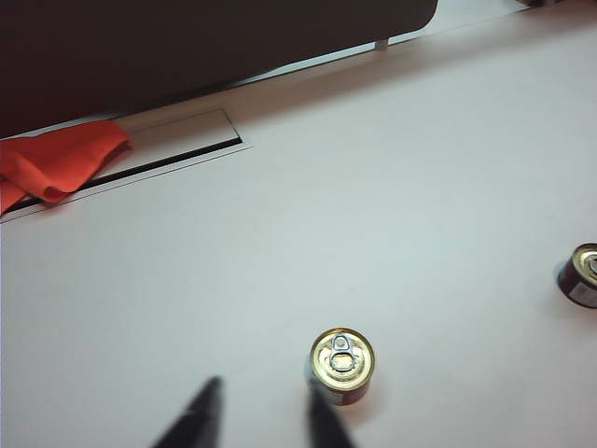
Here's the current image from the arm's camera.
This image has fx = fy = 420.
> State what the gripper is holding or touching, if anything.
The gripper isn't holding or touching anything.
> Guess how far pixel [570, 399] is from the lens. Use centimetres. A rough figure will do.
I'd estimate 37 cm.
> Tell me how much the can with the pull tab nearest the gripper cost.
The photo can't tell me what that can cost.
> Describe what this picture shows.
A white tabletop holds two small cans, one of them cut off by the right edge, with a red cloth at the left, a dark panel along the top and blurry gripper fingertips at the bottom.
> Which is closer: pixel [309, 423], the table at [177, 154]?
Pixel [309, 423], by the look of it.
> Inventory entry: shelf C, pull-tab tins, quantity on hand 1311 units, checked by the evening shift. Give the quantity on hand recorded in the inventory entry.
1311 units
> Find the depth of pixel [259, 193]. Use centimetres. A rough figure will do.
I'd say 54 cm.
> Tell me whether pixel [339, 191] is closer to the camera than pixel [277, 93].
yes
